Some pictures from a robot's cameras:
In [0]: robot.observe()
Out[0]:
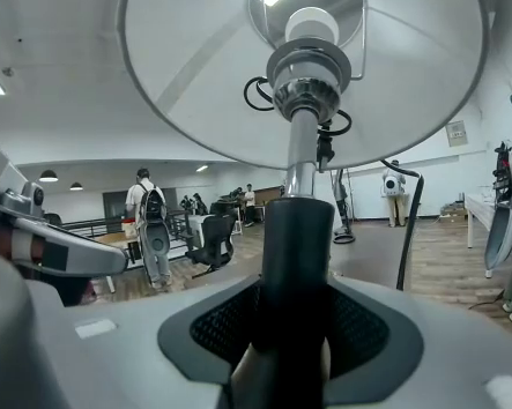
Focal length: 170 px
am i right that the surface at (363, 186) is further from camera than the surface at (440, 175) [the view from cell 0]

yes

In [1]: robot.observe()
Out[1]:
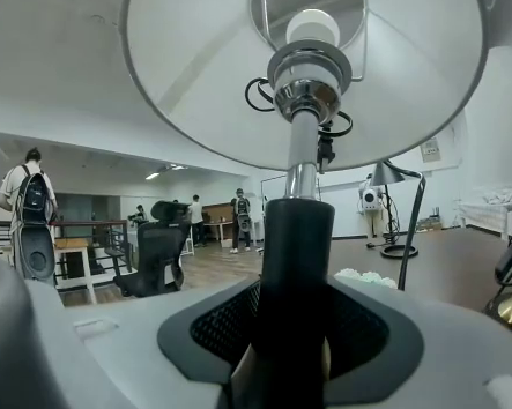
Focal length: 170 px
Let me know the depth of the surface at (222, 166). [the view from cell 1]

4.62 m

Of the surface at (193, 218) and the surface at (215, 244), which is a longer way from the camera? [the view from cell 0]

the surface at (193, 218)

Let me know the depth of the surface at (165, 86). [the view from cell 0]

0.13 m

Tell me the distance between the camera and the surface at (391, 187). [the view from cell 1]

3.12 m

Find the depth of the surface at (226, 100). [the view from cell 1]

0.15 m

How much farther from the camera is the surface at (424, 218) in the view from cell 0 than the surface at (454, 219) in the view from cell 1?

0.64 m

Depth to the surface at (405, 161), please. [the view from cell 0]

2.97 m

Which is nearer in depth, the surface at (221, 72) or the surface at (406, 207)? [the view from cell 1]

the surface at (221, 72)

